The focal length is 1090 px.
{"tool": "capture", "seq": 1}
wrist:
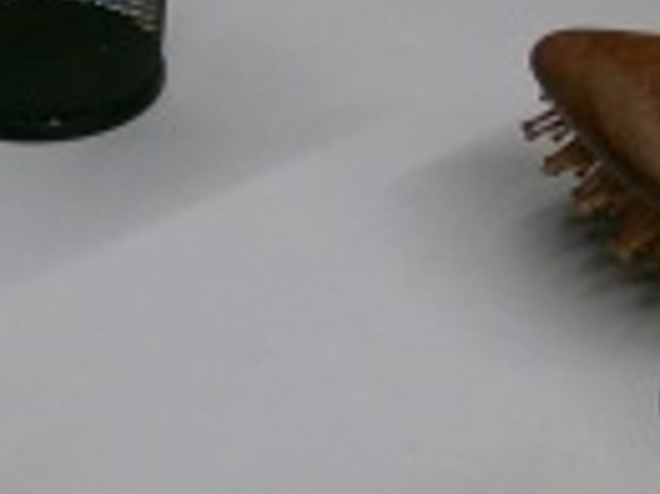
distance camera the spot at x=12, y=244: The spot at x=12, y=244 is at a depth of 10.6 inches.
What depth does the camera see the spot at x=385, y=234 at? The z-distance from the camera to the spot at x=385, y=234 is 11.8 inches.
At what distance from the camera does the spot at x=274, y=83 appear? The z-distance from the camera to the spot at x=274, y=83 is 13.9 inches.
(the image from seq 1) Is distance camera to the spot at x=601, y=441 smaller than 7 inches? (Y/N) N
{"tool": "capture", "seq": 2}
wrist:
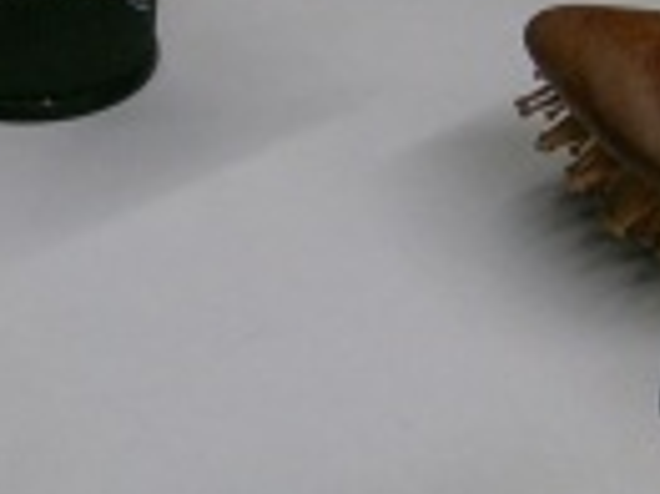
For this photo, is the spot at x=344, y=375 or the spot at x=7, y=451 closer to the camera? Measured from the camera, the closer of the spot at x=344, y=375 and the spot at x=7, y=451 is the spot at x=7, y=451.
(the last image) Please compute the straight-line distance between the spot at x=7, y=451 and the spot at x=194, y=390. Measured point to point, the spot at x=7, y=451 and the spot at x=194, y=390 are 1.7 inches apart.
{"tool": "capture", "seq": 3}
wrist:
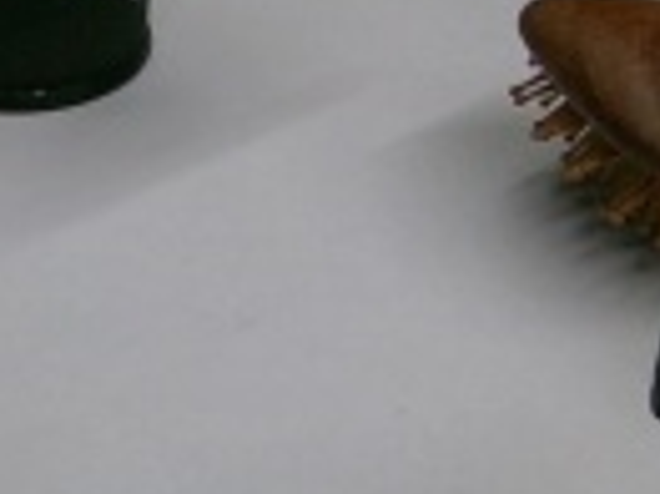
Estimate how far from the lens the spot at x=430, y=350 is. The estimated depth of the spot at x=430, y=350 from the camera is 10.1 inches.
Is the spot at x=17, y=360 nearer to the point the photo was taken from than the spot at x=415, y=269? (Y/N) Y
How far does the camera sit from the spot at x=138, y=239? The spot at x=138, y=239 sits 10.6 inches from the camera.
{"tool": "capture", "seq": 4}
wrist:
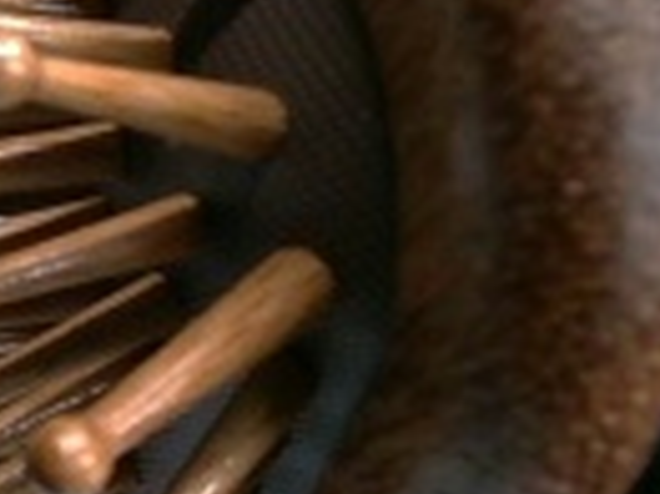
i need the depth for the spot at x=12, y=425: From the lens, the spot at x=12, y=425 is about 3.1 inches away.
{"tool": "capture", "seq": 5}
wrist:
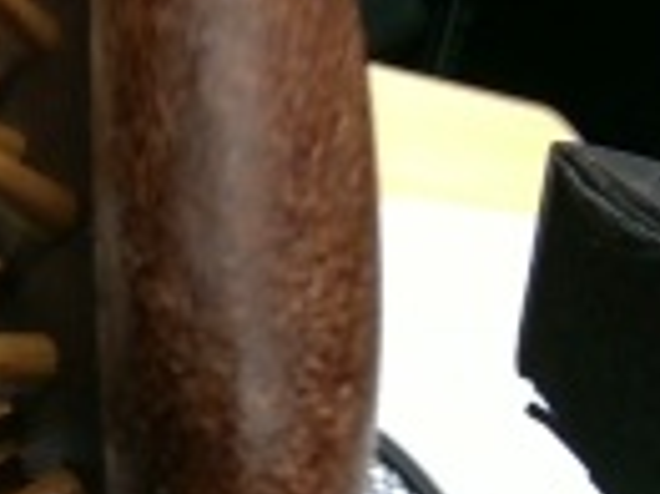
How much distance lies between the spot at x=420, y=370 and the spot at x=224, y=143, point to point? Taking depth into account, the spot at x=420, y=370 and the spot at x=224, y=143 are 14.3 inches apart.
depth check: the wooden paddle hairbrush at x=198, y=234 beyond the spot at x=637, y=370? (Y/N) N
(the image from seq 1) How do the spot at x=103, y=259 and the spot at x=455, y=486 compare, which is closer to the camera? In the depth comparison of the spot at x=103, y=259 and the spot at x=455, y=486, the closer one is the spot at x=455, y=486.
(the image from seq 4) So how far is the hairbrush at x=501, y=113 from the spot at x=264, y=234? Going straight from the hairbrush at x=501, y=113 to the spot at x=264, y=234 covers 0.9 inches.
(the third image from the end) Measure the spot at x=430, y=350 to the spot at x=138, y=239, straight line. The distance separating the spot at x=430, y=350 and the spot at x=138, y=239 is roughly 2.9 inches.
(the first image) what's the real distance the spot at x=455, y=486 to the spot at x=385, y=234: Between the spot at x=455, y=486 and the spot at x=385, y=234, the distance is 3.3 inches.
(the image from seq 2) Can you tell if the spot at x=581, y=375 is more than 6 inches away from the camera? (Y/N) Y
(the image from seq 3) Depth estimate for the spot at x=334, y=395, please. Along the camera's viewing axis, the spot at x=334, y=395 is 9.4 inches out.
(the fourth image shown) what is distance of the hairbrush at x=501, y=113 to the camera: The range from the camera to the hairbrush at x=501, y=113 is 2.2 inches.
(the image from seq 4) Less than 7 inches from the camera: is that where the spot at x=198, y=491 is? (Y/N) Y
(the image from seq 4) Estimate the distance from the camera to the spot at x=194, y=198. The distance from the camera to the spot at x=194, y=198 is 3.1 inches.
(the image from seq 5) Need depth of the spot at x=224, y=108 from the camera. The spot at x=224, y=108 is at a depth of 2.0 inches.
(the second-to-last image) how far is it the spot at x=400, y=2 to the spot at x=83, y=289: The Euclidean distance from the spot at x=400, y=2 to the spot at x=83, y=289 measures 1.4 inches.
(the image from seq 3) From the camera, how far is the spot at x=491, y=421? From the lens, the spot at x=491, y=421 is about 9.5 inches away.
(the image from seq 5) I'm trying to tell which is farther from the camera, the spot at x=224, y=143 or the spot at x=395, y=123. Comparing the spot at x=395, y=123 and the spot at x=224, y=143, the more distant object is the spot at x=395, y=123.
